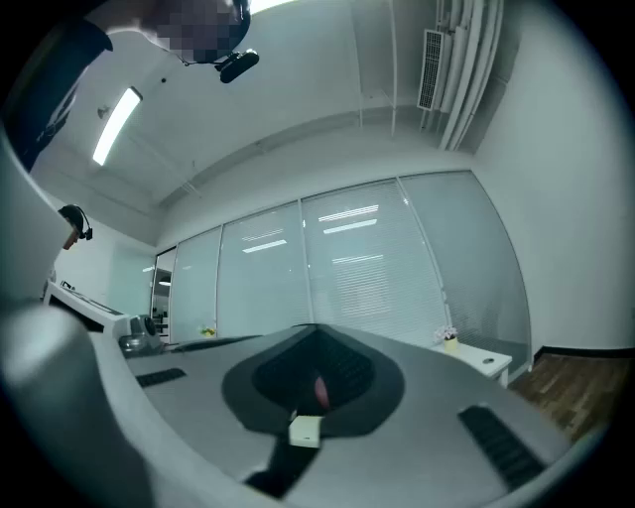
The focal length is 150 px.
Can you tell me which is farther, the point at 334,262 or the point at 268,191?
the point at 268,191

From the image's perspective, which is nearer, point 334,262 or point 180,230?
point 334,262

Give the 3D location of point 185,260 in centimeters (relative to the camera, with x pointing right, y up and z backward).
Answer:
(-197.3, -10.4, -178.8)

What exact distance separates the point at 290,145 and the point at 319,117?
1.985ft

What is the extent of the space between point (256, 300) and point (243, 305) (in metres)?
0.16

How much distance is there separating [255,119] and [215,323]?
7.990 feet

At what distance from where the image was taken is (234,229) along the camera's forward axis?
1.68 meters

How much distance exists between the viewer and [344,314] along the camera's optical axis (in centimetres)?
110.6

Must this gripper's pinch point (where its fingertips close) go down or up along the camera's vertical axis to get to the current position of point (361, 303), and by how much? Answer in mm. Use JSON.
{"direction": "down", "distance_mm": 332}

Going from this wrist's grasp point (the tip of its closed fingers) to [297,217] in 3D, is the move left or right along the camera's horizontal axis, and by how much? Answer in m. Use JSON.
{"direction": "left", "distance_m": 0.205}

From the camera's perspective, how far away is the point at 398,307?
1021mm

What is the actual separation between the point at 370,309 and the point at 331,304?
30.4 centimetres

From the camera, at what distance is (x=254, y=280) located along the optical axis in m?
1.39

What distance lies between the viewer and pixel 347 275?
1193 millimetres

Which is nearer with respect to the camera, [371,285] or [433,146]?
[371,285]

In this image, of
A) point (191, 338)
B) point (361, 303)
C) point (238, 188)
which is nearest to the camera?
point (361, 303)

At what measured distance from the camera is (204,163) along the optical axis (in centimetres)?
176.1

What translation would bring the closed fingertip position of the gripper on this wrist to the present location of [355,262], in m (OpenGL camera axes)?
(0.318, -0.021, -1.102)

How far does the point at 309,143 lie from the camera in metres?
1.83

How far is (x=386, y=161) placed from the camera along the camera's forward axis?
4.717 feet

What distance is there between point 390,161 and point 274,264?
5.507ft

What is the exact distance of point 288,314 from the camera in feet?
3.97

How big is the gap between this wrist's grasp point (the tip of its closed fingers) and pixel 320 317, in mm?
1133

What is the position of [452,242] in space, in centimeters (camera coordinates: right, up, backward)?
(116.9, 9.4, -103.4)

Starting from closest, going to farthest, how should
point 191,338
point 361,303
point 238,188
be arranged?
point 361,303 → point 191,338 → point 238,188

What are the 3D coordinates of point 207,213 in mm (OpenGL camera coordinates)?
(-1662, 600, -1921)

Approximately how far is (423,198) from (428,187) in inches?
7.25
